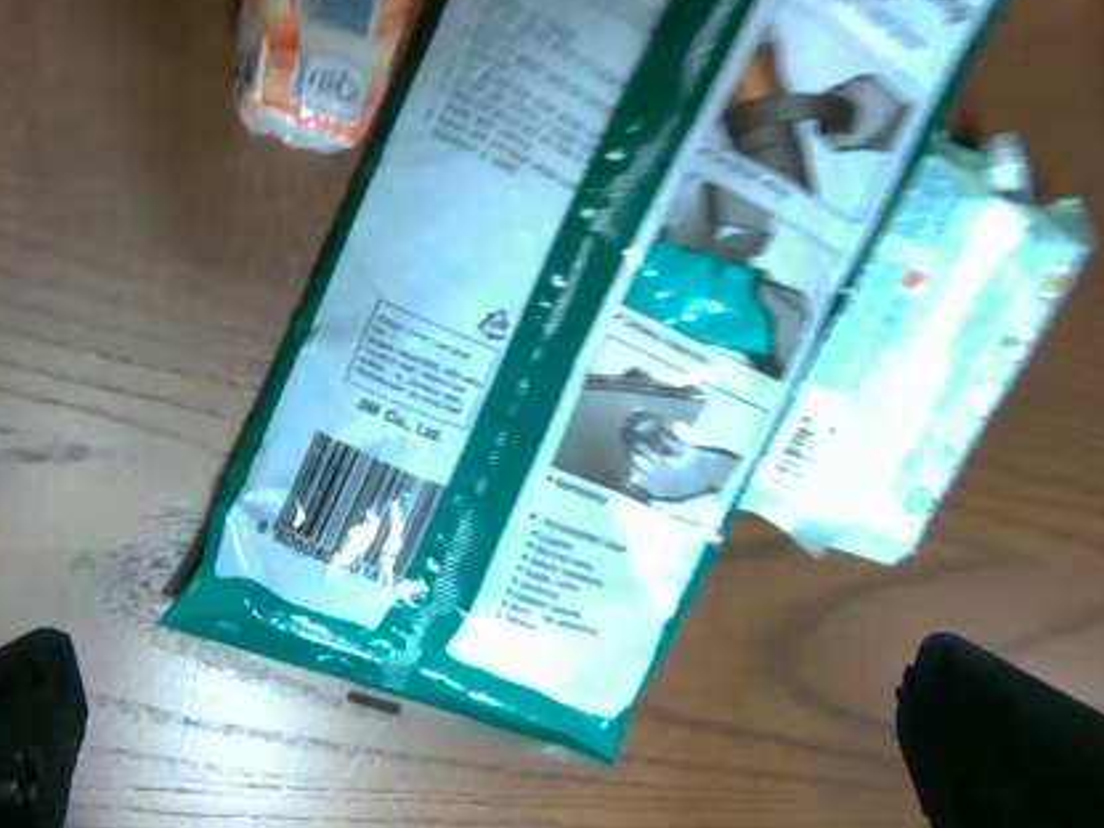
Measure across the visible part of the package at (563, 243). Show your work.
True size ≈ 13.0 cm
Endpoints: (367, 158), (806, 348)
Size in the image = √((806 − 367)² + (348 − 158)²) = 478 px
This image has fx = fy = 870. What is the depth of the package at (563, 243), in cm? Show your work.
Depth = focal length × true size / size in the image = 870 × 13.0 / 478 = 23.7 cm
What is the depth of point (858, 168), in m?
0.231
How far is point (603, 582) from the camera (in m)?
0.246
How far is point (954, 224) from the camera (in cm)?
24.2
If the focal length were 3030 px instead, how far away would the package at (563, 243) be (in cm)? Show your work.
Depth = focal length × true size / size in the image = 3030 × 13.0 / 478 = 82.4 cm
